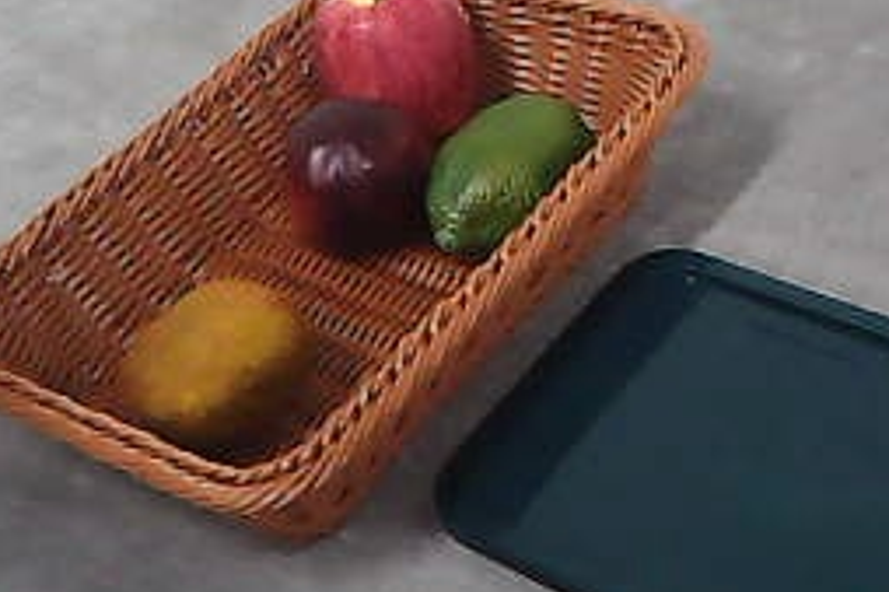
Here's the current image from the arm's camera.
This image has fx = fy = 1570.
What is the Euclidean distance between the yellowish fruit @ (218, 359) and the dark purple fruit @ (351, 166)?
108 mm
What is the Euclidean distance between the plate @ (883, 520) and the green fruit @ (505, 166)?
196 mm
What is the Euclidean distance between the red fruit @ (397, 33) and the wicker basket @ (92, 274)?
157 mm
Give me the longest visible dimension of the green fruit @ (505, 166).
73 mm
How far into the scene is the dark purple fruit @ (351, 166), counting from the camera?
614 mm
